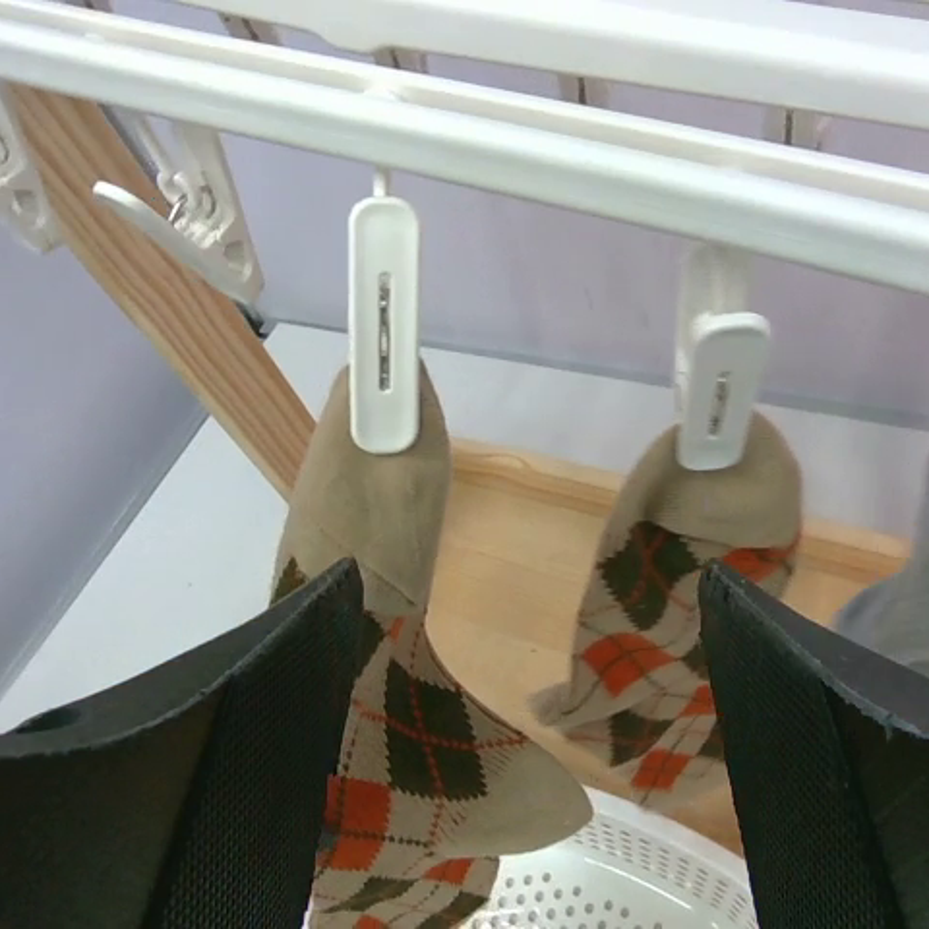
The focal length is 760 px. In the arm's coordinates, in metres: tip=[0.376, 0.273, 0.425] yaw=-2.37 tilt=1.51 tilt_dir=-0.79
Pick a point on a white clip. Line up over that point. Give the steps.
White clip: at (384, 329)
Where the gripper would land: (663, 882)
Error right in the picture ~ -0.028 m
Error up in the picture ~ 0.053 m
Picture right, in the arm's axes = (cos(yaw), sin(yaw)) = (cos(-2.37), sin(-2.37)) = (-0.717, -0.697)
Picture up, in the arm's axes = (-sin(yaw), cos(yaw)) = (0.697, -0.717)
Move = error right * picture right + error up * picture up = -0.028 * (-0.717, -0.697) + 0.053 * (0.697, -0.717) = (0.057, -0.018) m
New position = tip + move = (0.376, 0.273) + (0.057, -0.018) = (0.433, 0.255) m
Distance to move = sqrt(0.057**2 + (-0.018)**2) = 0.060 m
Lined up before the move (within 0.02 m)? 0.060 >= 0.02, so no
